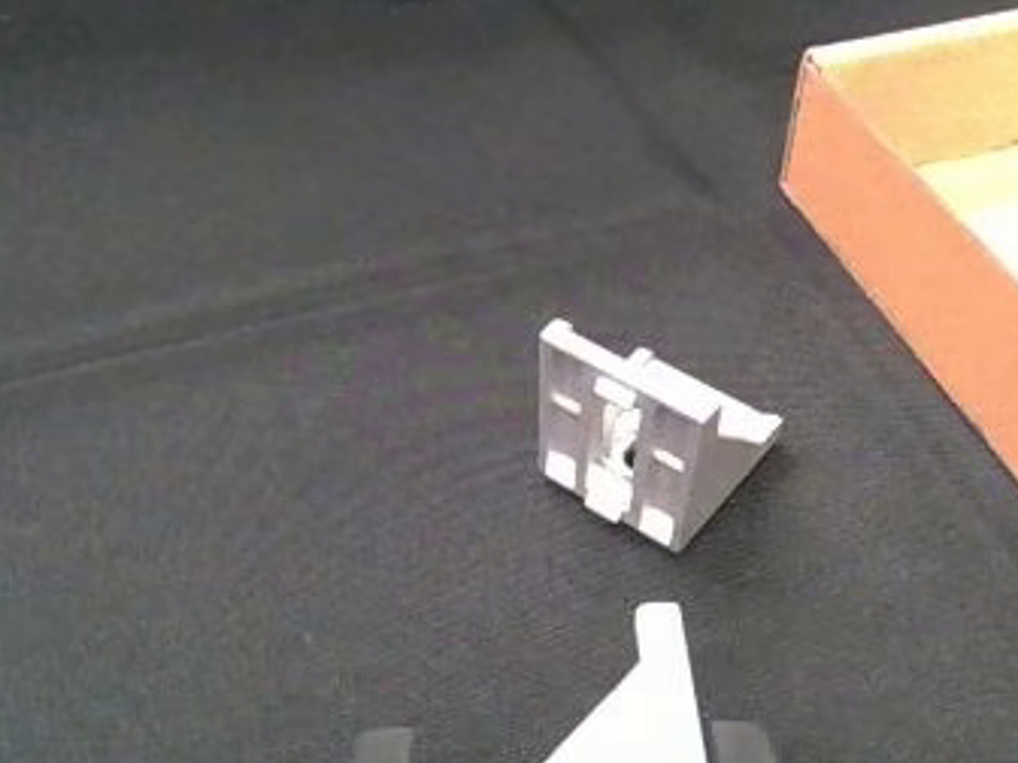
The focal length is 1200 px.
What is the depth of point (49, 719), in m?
0.21
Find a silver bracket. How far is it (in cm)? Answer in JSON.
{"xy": [646, 443], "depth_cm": 21.4}
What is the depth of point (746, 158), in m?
0.32
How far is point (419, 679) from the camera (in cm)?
21.3
